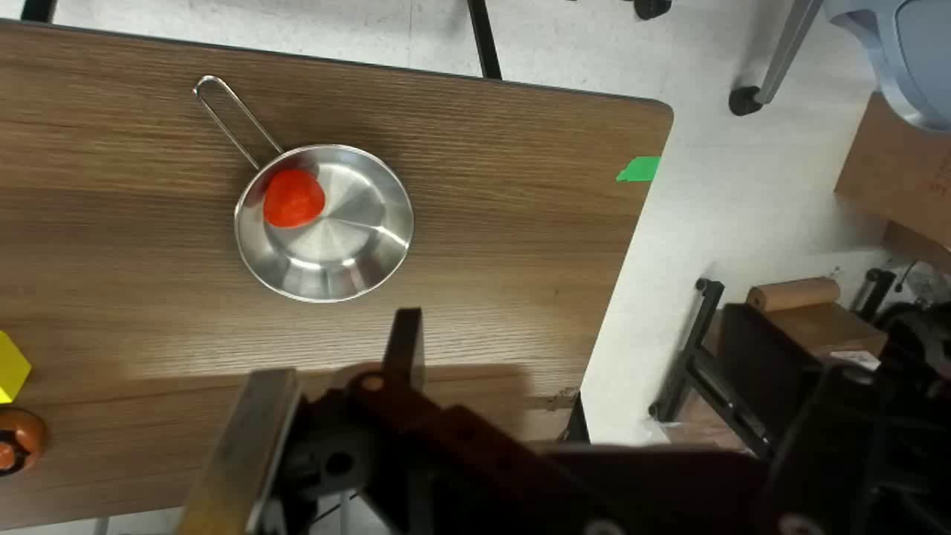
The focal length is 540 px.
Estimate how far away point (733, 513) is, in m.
0.08
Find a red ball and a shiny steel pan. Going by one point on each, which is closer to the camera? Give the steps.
Red ball: at (295, 198), depth ≈ 39.1 cm
Shiny steel pan: at (334, 252), depth ≈ 45.2 cm
Depths: 39.1 < 45.2
Closer to the camera: red ball
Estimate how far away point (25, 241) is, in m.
0.38
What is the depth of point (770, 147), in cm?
144.9
